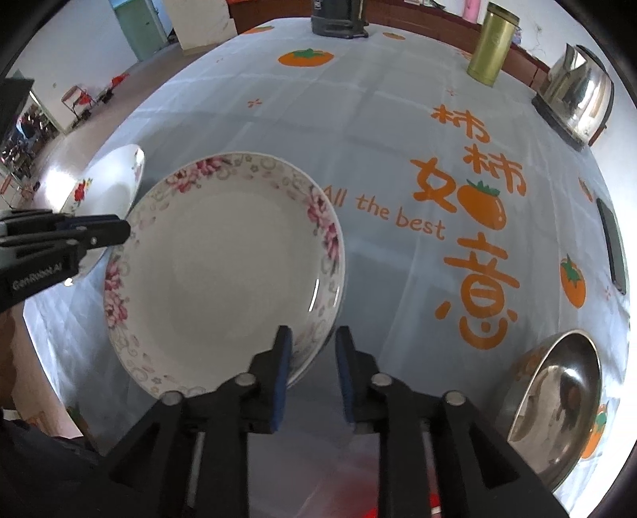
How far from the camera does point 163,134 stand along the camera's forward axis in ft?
0.782

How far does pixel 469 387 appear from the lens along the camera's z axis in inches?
5.16

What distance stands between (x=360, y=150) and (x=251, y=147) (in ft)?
0.341

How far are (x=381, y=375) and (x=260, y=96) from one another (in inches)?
12.45

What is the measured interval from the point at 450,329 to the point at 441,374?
32 millimetres

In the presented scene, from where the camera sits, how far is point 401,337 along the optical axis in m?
0.147

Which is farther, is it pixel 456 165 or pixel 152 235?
pixel 456 165

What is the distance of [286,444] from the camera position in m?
0.131

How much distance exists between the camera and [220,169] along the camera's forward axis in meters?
0.161

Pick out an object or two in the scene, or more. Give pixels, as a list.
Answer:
- dark phone (613, 247)
- shiny kettle (577, 99)
- steel bowl (556, 402)
- gold canister (491, 48)

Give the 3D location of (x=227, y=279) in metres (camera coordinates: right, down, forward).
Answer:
(-0.057, 0.004, 0.158)

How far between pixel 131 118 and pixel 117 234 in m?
0.340

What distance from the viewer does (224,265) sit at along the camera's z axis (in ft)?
0.526

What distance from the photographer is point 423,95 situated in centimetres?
23.0

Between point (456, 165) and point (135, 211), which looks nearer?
point (135, 211)

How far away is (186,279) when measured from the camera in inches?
6.35

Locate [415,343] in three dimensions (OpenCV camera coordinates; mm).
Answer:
(68, 46, 145)

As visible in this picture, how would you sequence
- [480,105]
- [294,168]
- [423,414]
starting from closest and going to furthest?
[423,414], [294,168], [480,105]
